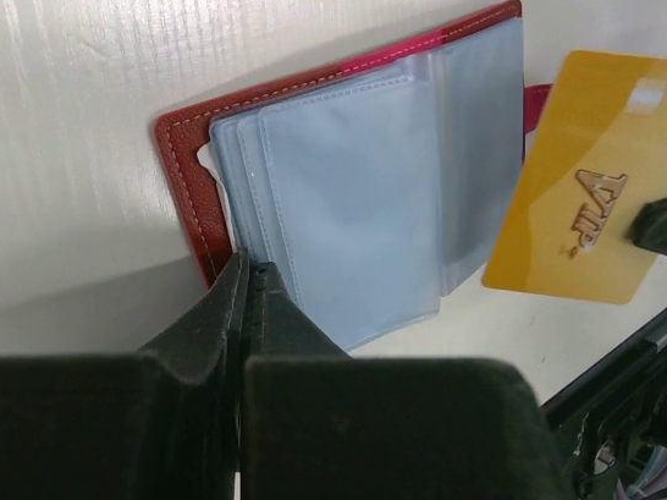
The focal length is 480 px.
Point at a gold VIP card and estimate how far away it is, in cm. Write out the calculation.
Position in the image: (575, 194)
Opposite edges: (564, 296), (606, 53)
Size in pixels = √((606 - 564)² + (296 - 53)²) = 247 px
Real size ≈ 8.2 cm
Depth = focal length · real size / size in pixels = 480 · 8.2 / 247 = 15.9 cm
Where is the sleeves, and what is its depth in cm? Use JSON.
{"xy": [374, 207], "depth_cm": 16.2}
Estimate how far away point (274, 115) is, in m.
0.138
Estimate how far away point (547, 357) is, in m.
0.287
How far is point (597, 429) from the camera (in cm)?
34.1
